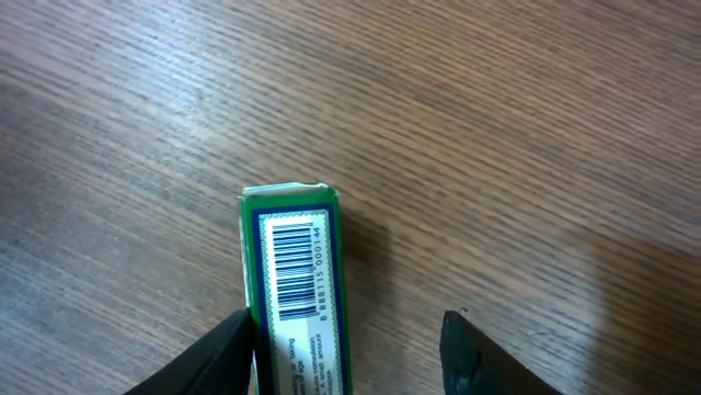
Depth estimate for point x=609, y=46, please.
12cm
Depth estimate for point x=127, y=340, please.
13cm
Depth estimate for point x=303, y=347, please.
9cm
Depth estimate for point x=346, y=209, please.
12cm
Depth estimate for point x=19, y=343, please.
13cm
